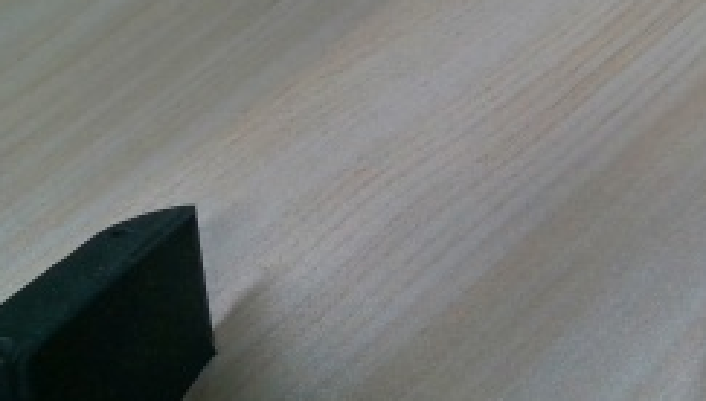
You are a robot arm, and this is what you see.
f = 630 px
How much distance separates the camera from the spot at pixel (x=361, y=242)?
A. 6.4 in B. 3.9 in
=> A
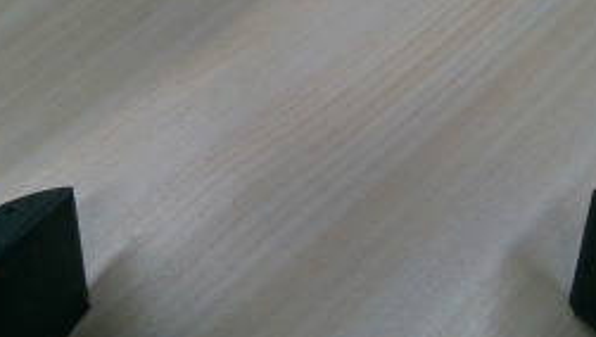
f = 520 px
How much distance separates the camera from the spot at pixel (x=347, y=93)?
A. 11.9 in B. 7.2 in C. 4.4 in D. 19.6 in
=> B
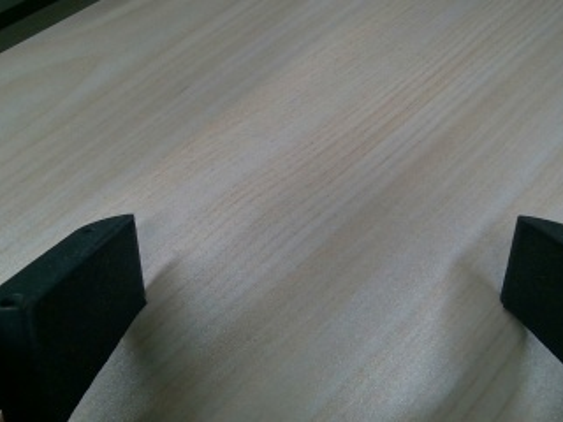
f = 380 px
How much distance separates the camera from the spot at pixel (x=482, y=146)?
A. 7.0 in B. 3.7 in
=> A
